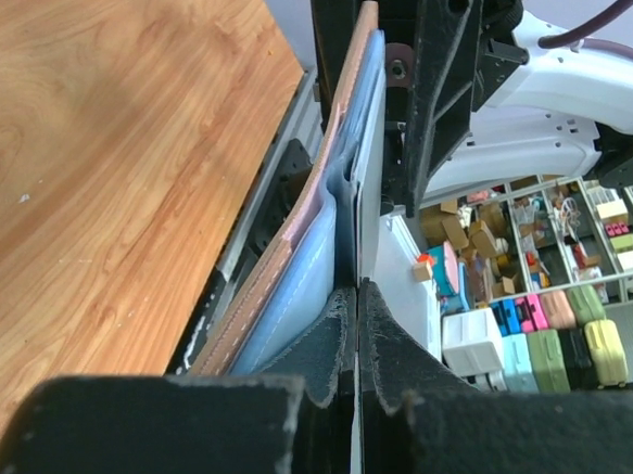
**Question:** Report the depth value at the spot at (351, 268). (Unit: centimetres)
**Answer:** Depth: 12.9 centimetres.

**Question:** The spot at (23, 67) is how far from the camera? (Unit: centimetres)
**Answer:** Estimated at 30.2 centimetres.

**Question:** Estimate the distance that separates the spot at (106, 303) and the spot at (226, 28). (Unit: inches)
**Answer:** Best guess: 14.1 inches.

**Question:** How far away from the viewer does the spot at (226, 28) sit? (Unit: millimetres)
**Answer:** It's 535 millimetres away.

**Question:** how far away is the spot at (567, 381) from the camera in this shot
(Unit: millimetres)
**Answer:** 3619 millimetres.

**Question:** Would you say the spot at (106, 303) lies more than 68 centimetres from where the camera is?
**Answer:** No

